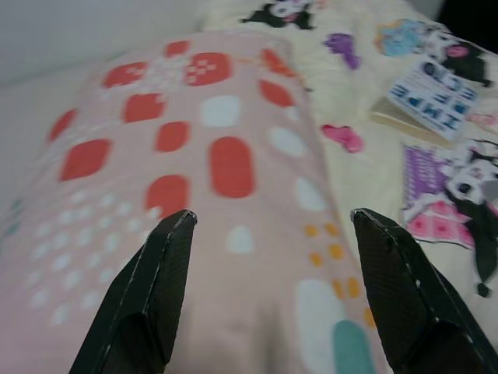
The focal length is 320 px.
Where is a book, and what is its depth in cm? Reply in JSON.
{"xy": [428, 103], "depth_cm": 57.7}
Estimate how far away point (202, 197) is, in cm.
28.2
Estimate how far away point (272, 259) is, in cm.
26.0
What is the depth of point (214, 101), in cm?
36.1
